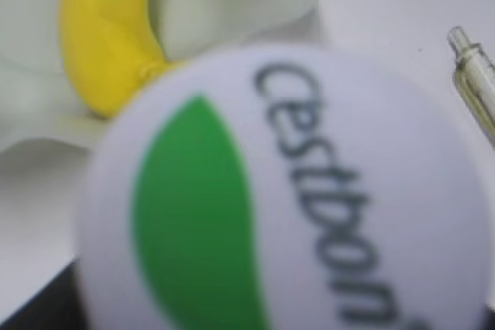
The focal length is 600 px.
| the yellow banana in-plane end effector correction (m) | left 0.046 / up 0.028 |
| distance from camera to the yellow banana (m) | 0.200 |
